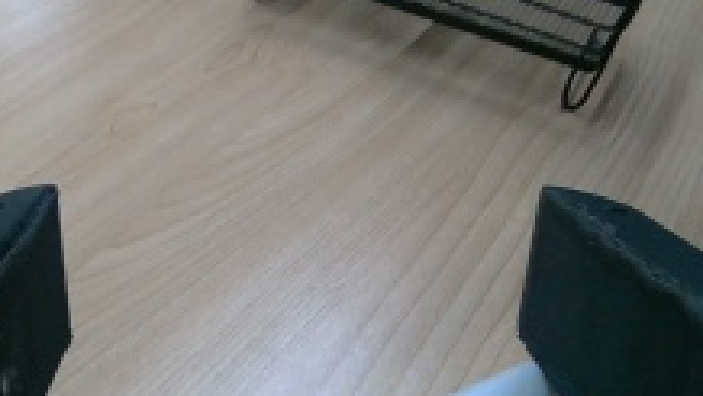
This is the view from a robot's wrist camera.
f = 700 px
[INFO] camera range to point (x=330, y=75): 37.7 centimeters
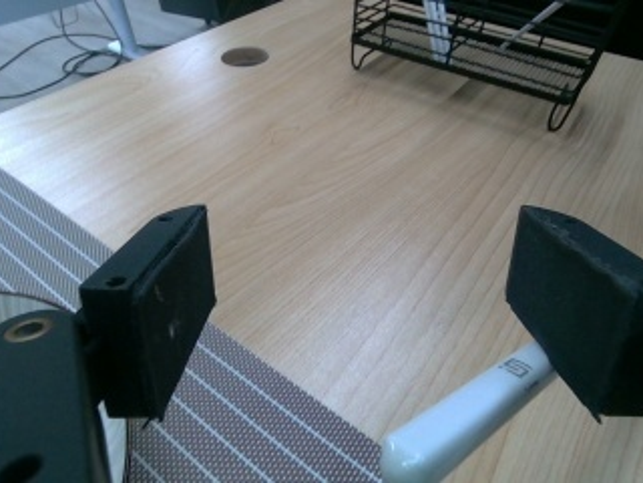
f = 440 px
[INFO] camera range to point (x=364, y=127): 35.6 centimeters
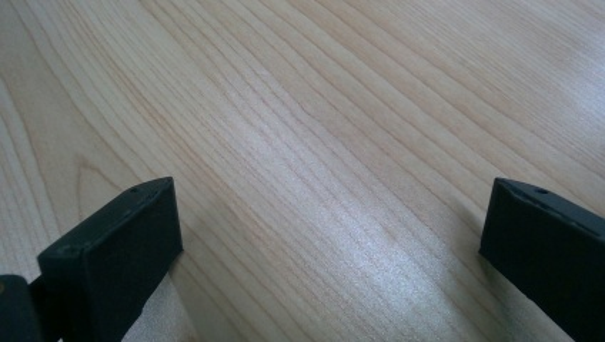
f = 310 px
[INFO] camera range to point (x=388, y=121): 11.7 centimeters
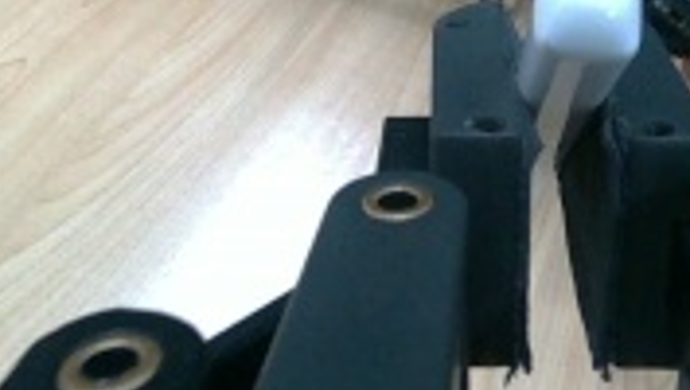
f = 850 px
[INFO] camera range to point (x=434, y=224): 7.3 centimeters
